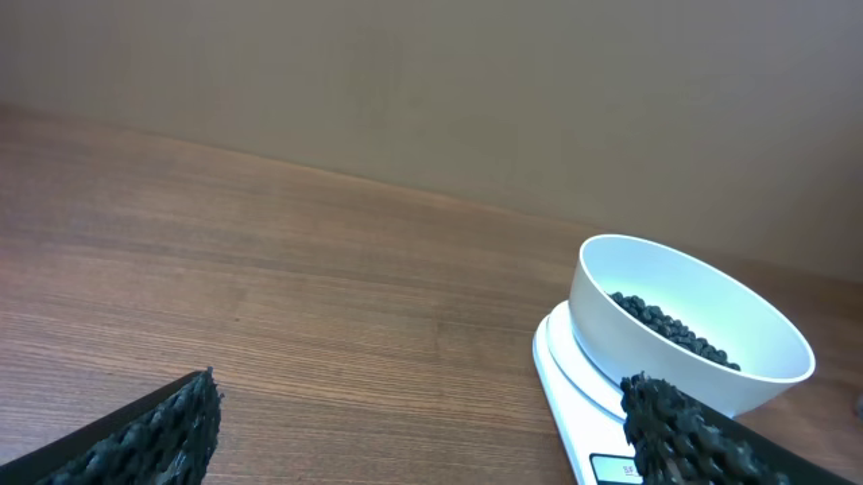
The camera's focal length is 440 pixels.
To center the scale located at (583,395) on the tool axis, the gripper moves 109 millimeters to the right and 166 millimeters down.
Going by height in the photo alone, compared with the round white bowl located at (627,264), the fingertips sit lower.
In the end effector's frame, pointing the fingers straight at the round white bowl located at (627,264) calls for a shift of 175 millimeters to the right and 117 millimeters down.
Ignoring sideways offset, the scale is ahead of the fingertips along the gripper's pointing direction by 165 millimeters.
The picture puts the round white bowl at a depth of 391 millimeters.
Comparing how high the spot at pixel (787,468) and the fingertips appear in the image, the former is lower.
